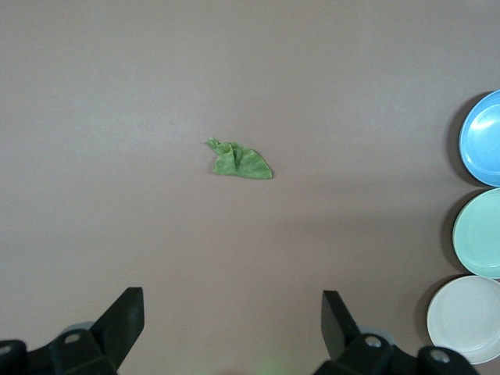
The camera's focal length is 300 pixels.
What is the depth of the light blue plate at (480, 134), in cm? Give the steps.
Actual size ≈ 15.7 cm
Opposite edges: (479, 101), (479, 180)
Size in pixels = 180 - 101 = 79 px
Depth = focal length · actual size / size in pixels = 300 · 15.7 / 79 = 59.6 cm
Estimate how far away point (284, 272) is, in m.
0.658
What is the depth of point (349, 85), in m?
0.606
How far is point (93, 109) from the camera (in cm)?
60.4
